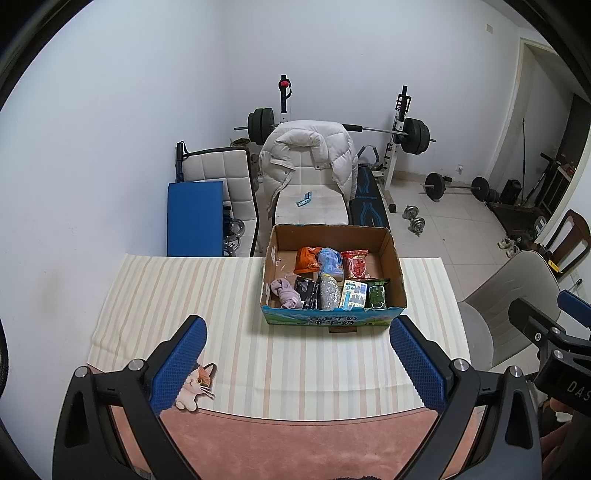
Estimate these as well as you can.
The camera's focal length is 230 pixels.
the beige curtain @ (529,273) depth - No beige curtain in this image.
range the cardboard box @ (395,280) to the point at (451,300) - 23.9 cm.
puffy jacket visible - Yes.
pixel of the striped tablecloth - (228,306)
